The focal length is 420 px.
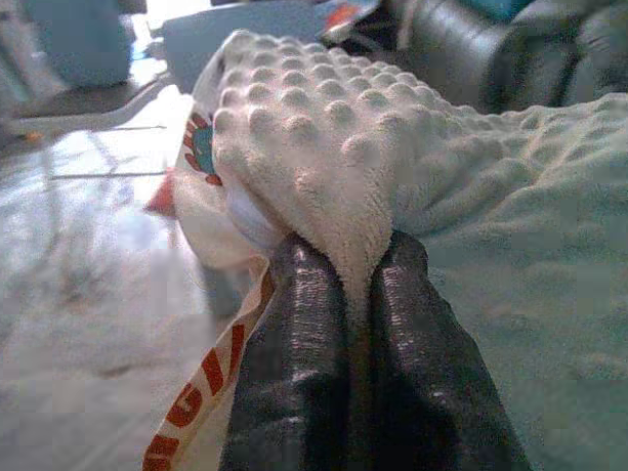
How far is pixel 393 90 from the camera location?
0.131 m

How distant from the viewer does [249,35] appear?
166mm

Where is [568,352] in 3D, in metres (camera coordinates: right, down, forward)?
(0.052, 0.024, 0.085)

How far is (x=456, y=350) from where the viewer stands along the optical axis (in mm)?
62

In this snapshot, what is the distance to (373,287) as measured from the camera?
7.4 cm

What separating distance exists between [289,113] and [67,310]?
123.1cm

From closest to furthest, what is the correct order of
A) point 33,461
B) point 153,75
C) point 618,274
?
point 618,274
point 33,461
point 153,75

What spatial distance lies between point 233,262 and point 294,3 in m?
0.941

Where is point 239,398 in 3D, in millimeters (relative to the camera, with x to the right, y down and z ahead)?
(-11, 24, 61)

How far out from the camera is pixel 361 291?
0.075m

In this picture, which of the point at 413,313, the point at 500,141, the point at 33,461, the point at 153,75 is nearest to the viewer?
the point at 413,313

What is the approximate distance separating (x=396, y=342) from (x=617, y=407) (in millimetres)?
50

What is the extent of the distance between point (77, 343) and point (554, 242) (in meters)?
1.168

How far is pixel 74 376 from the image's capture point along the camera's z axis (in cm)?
97.5

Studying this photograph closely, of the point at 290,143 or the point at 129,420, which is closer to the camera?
the point at 290,143

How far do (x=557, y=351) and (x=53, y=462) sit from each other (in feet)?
3.463

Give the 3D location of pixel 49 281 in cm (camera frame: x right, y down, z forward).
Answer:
(-76.9, 13.3, 122.4)

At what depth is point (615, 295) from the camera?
91mm

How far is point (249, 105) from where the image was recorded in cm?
12.1

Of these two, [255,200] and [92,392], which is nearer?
[255,200]

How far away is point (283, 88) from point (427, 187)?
5.5cm

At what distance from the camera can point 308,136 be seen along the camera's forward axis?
0.333 feet

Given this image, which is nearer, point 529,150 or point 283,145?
point 283,145
